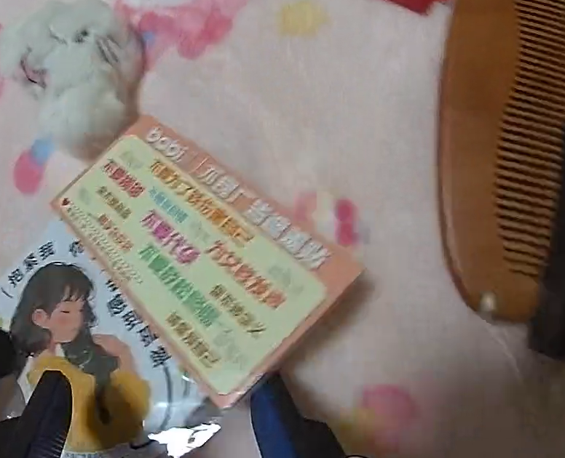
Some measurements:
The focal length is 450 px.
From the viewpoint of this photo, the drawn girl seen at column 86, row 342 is 4.8 in away.
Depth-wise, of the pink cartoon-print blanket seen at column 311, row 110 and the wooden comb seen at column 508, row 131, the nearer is the wooden comb.
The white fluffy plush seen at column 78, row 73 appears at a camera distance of 5.9 in.
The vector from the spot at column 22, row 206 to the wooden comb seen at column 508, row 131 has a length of 7.4 in.
